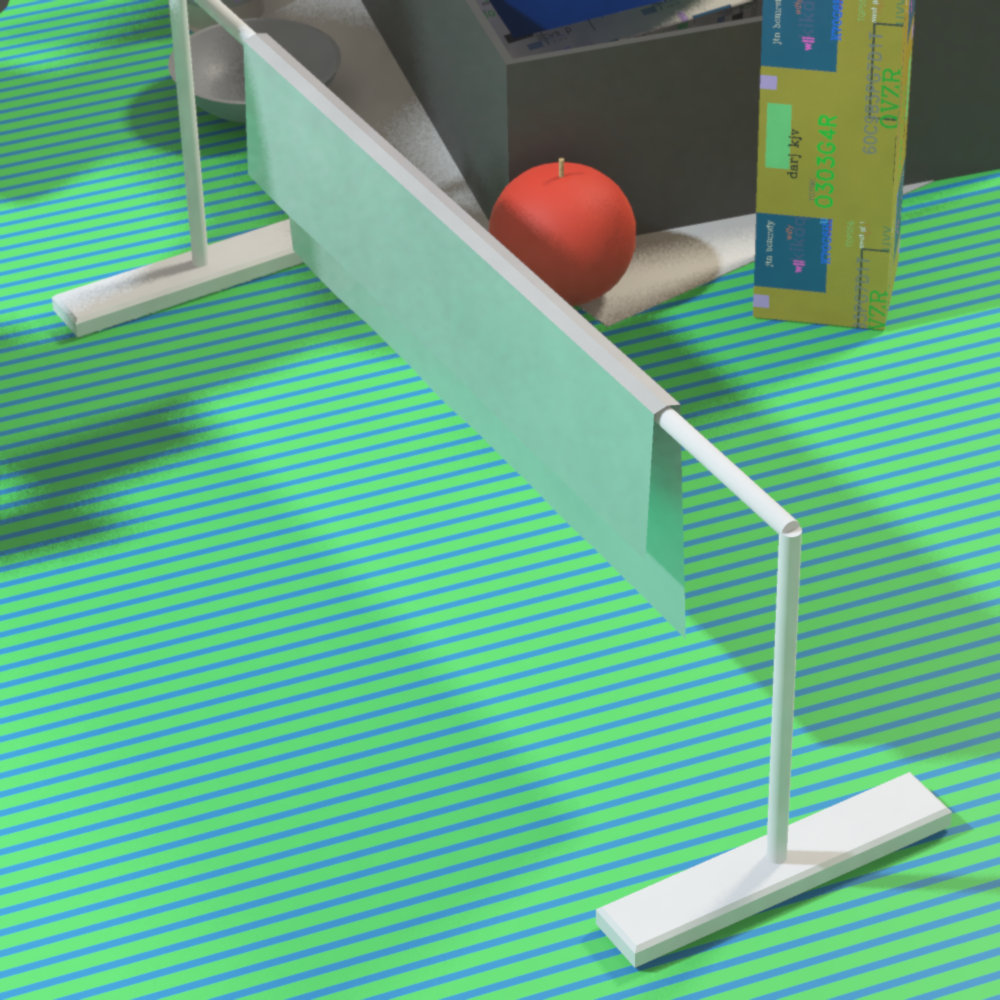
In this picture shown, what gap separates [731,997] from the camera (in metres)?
1.338

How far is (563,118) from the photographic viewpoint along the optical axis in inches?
68.22

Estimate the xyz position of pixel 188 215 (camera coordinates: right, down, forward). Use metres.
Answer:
(-0.164, -0.150, 1.738)

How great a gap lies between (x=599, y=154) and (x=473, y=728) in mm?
405

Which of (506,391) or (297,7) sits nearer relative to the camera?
(506,391)

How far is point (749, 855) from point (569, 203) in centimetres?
43.5

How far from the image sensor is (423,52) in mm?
1876

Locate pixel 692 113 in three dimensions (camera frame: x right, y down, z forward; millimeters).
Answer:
(102, -205, 1756)

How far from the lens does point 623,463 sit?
1.372 metres

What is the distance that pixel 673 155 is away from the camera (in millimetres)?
1768

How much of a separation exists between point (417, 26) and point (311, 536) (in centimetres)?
41.1

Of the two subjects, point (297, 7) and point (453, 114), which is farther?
point (297, 7)

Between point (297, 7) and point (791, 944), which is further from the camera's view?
point (297, 7)

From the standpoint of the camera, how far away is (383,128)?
6.189 ft

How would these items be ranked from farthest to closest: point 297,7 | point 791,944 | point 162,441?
point 297,7, point 162,441, point 791,944

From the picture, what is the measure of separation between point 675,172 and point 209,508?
0.341 m

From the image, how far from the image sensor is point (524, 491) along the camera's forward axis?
1611 millimetres

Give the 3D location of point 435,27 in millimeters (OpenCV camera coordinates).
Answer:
(-36, -262, 1836)

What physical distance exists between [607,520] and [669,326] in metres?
0.341

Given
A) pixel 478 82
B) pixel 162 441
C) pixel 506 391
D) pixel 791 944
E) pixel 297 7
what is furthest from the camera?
pixel 297 7

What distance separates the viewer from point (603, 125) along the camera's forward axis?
1.743 m

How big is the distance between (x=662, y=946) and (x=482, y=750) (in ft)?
0.492

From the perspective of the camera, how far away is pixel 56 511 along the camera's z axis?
5.269 ft
